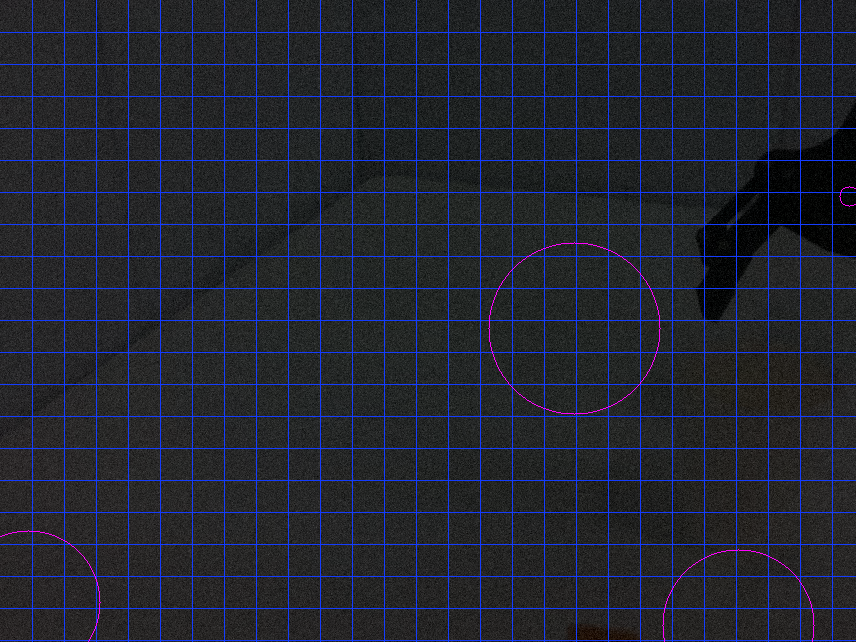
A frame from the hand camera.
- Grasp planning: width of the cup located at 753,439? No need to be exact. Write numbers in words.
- six centimetres
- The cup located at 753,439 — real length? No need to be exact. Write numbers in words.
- ten centimetres
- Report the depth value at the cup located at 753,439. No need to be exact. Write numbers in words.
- forty-two centimetres
